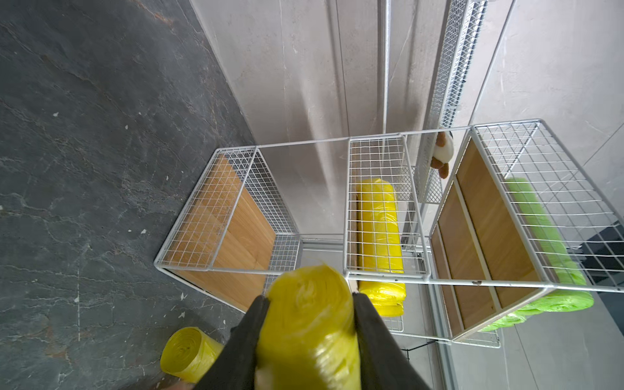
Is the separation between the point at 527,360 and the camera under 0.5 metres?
no
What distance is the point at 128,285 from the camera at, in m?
0.243 metres
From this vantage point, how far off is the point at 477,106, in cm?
42.7 centimetres
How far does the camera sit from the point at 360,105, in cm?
46.7 centimetres
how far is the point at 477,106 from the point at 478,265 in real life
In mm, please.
298 millimetres
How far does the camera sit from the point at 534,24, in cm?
32.5 centimetres
